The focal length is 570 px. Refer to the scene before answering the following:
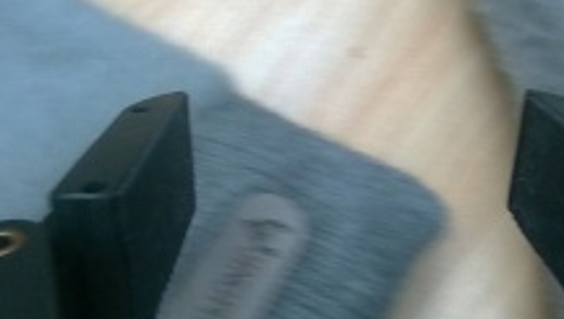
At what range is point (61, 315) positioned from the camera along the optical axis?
2.55 inches

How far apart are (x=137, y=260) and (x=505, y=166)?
117 millimetres

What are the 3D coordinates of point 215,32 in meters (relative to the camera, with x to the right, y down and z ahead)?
(-0.020, -0.039, 0.174)

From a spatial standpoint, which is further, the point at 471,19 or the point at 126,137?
the point at 471,19

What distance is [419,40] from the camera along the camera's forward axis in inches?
6.85

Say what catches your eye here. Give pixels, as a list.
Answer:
- small oval label [233,270]

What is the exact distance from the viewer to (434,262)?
14.8 cm

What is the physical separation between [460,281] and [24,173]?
4.70 inches

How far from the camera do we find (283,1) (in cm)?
17.9

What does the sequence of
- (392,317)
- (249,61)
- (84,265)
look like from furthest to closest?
1. (249,61)
2. (392,317)
3. (84,265)

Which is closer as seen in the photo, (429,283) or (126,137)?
(126,137)

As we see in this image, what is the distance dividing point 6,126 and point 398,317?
0.387 ft

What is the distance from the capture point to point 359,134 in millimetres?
162

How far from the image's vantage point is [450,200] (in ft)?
0.507

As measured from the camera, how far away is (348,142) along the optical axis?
16.1 centimetres

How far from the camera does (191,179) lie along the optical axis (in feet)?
0.354

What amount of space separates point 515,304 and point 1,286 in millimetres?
123

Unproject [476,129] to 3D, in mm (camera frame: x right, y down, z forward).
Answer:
(57, -9, 163)
